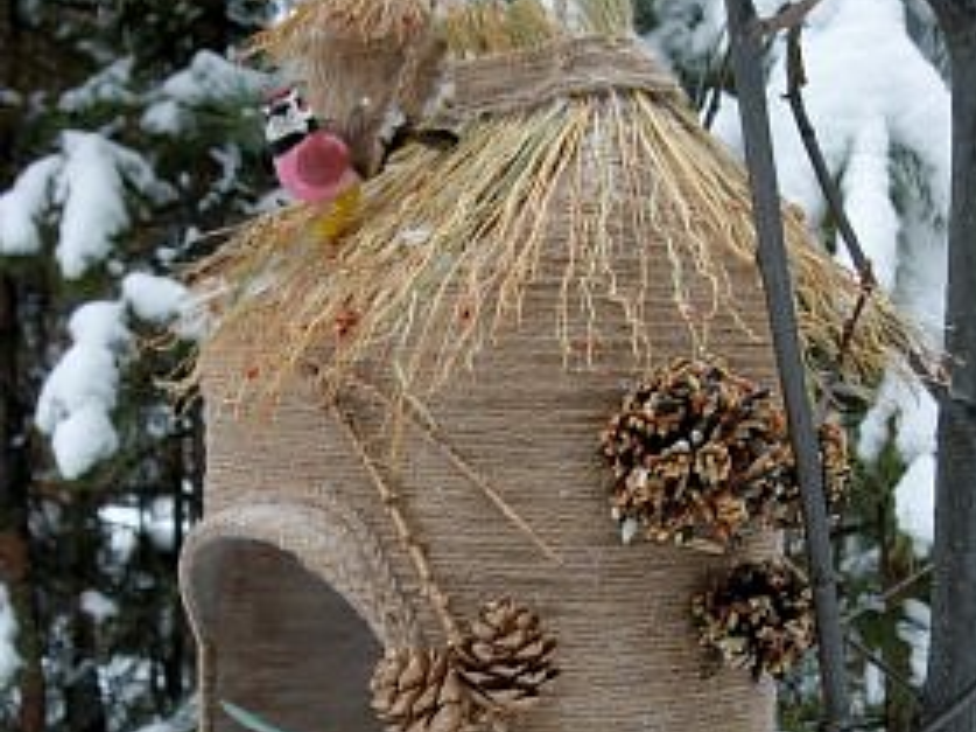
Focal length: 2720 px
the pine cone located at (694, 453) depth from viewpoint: 739 millimetres.
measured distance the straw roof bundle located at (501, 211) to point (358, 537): 103 millimetres.
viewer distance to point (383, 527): 788 millimetres.
